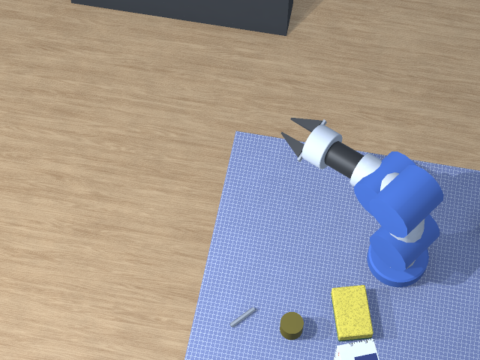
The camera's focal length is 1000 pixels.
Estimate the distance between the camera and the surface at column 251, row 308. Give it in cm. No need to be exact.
Approx. 210 cm.

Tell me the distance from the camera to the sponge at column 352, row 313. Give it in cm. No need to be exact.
Approx. 207 cm.

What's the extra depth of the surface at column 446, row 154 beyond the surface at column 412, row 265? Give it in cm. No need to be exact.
Approx. 102 cm.

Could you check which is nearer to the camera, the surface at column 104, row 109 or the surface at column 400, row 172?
The surface at column 400, row 172.

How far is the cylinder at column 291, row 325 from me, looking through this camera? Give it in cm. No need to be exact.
Approx. 205 cm.

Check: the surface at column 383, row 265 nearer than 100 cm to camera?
No.

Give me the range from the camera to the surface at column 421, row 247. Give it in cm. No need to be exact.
Approx. 202 cm.

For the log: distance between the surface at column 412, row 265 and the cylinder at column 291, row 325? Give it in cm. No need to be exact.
Approx. 29 cm.

